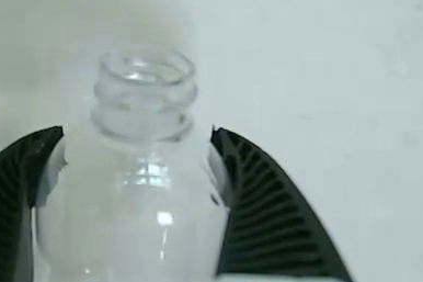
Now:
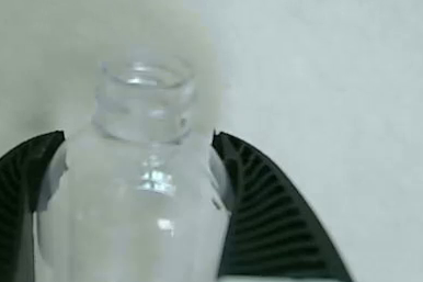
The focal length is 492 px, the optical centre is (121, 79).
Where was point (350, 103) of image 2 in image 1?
[291, 41]
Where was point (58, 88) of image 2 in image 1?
[23, 50]
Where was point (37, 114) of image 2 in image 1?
[6, 77]
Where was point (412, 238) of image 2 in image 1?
[365, 165]
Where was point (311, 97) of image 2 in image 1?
[256, 38]
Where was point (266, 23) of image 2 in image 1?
out of view
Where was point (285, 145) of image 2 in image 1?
[237, 86]
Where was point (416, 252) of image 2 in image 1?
[371, 179]
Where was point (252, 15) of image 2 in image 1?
out of view
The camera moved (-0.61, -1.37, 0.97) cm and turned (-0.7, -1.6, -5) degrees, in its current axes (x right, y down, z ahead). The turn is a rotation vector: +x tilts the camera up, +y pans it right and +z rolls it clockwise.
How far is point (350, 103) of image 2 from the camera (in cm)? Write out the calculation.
Match in image 1: (291, 41)
Lens distortion: small
With the camera's turn undone = (291, 41) rotated by (0.7, 1.6, 5) degrees = (310, 50)
Parallax in y = 50 - 103 = -53 px
Pixels from centre = 50 - 79 = -29 px
Depth = (focal length * move down - pixels from centre * move ahead) / parallax = (492 * (-1.37) - (-29) * 0.97) / (-53) = (-674.04 - (-28.13)) / (-53) = -645.91 / (-53) = 12.2 cm
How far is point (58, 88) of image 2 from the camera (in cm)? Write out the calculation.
Match in image 1: (23, 50)
Lens distortion: small
With the camera's turn undone = (23, 50) rotated by (0.7, 1.6, 5) degrees = (40, 36)
Parallax in y = 36 - 88 = -52 px
Pixels from centre = 36 - 79 = -43 px
Depth = (focal length * move down - pixels from centre * move ahead) / parallax = (492 * (-1.37) - (-43) * 0.97) / (-52) = (-674.04 - (-41.71)) / (-52) = -632.33 / (-52) = 12.2 cm
